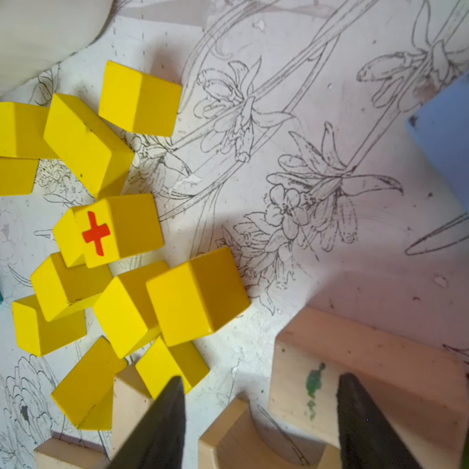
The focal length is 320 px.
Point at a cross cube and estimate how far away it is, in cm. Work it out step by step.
Position in the image: (111, 232)
Endpoints: (111, 197), (126, 256)
Size in the image = sqrt((126 - 111)^2 + (256 - 197)^2) = 61 px
Real size ≈ 2.8 cm
Distance = focal length * real size / size in the image = 320 * 2.8 / 61 = 14.7 cm
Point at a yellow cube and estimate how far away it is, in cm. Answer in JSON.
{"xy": [1, 175], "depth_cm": 21.5}
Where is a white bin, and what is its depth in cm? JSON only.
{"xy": [23, 26], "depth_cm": 14.9}
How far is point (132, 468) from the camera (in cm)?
6.3
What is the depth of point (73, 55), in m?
0.198
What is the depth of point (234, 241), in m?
0.153
